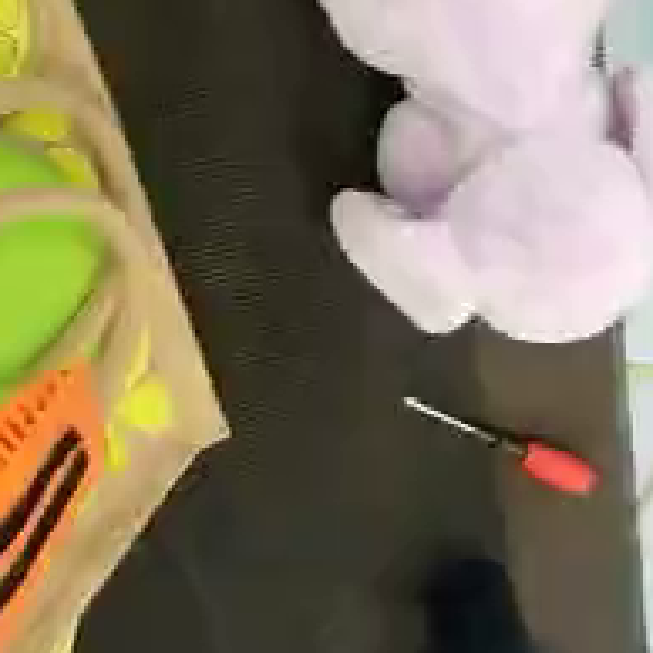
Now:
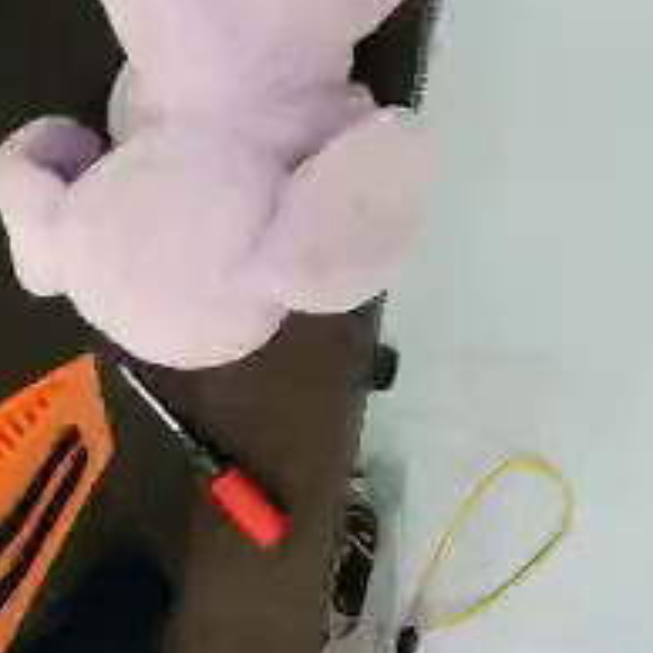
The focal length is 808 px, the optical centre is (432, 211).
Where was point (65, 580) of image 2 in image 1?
[406, 615]
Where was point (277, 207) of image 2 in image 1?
[641, 165]
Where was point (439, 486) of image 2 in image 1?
hidden
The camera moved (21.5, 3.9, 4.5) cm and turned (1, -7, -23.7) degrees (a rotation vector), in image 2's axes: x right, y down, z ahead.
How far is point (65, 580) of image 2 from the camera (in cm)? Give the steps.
In image 1: (406, 615)
Lens distortion: small
With the camera's turn undone = (406, 615) rotated by (-1, 7, 23.7) degrees = (339, 604)
Disparity in x = 339 - 65 = 274 px
Pixels from centre = 339 - 432 = -93 px
Depth = (focal length * move right - pixels from centre * move ahead) / disparity = (808 * 21.5 - (-93) * 4.5) / 274 = (17372 - (-418.5)) / 274 = 17790.5 / 274 = 64.9 cm
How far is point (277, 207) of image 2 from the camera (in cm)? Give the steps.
In image 1: (641, 165)
Lens distortion: small
With the camera's turn undone = (641, 165) rotated by (-1, 7, 23.7) degrees = (746, 289)
Disparity in x = 746 - 277 = 469 px
Pixels from centre = 746 - 432 = 314 px
Depth = (focal length * move right - pixels from centre * move ahead) / disparity = (808 * 21.5 - 314 * 4.5) / 469 = (17372 - 1413) / 469 = 15959 / 469 = 34.0 cm
